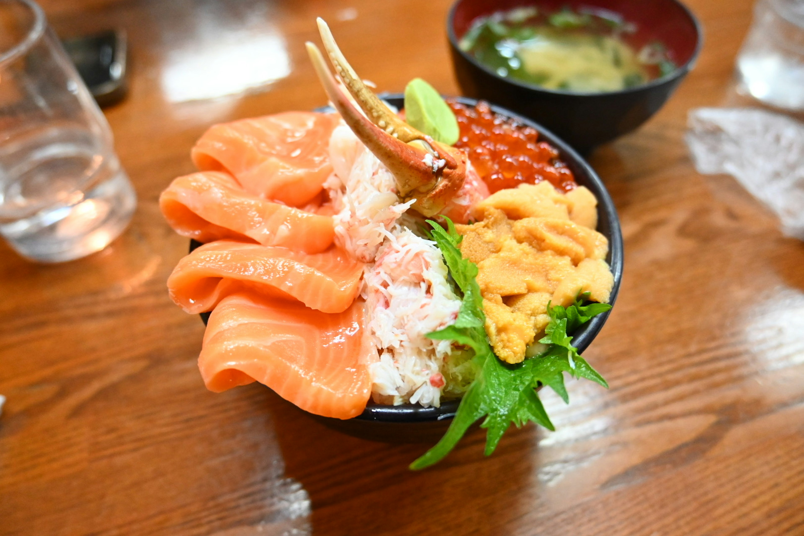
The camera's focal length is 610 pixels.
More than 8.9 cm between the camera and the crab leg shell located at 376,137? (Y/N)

Y

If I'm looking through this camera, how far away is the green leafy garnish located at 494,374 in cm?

19.9 cm

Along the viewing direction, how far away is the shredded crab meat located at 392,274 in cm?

21.9 cm

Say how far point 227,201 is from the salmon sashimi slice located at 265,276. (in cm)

3.9 cm

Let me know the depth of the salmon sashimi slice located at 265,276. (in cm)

21.4 cm

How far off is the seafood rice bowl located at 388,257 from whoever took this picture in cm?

21.9 cm

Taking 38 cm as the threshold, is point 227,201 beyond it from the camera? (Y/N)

N

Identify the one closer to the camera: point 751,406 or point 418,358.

Point 418,358

